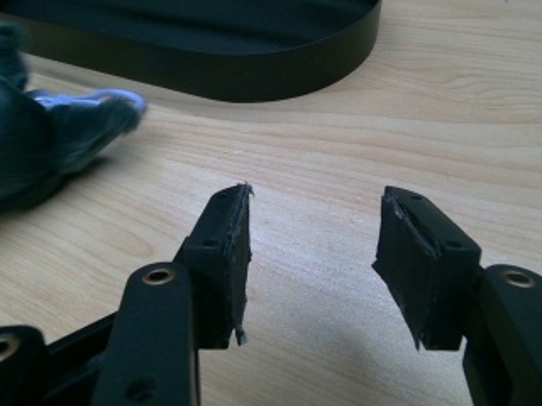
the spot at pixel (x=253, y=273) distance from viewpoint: 14.5 cm
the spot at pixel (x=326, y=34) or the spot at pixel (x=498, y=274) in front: the spot at pixel (x=498, y=274)
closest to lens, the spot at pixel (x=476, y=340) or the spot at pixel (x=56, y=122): the spot at pixel (x=476, y=340)
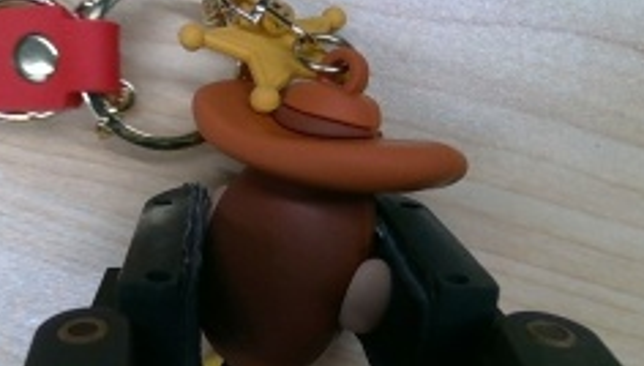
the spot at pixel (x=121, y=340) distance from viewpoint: 6.3 cm
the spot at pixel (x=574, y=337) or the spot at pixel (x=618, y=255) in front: the spot at pixel (x=574, y=337)
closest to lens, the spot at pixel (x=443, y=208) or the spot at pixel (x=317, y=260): the spot at pixel (x=317, y=260)
